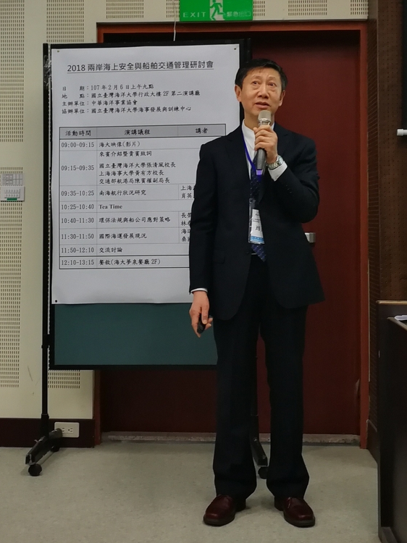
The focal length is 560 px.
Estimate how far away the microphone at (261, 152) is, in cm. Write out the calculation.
Edge pixels: (265, 109), (259, 171)
Actual span across the view ≈ 21.3 cm
Span in pixels = √((265 − 259)² + (171 − 109)²) = 62 px
Depth = focal length × actual span / span in pixels = 560 × 21.3 / 62 = 192.4 cm
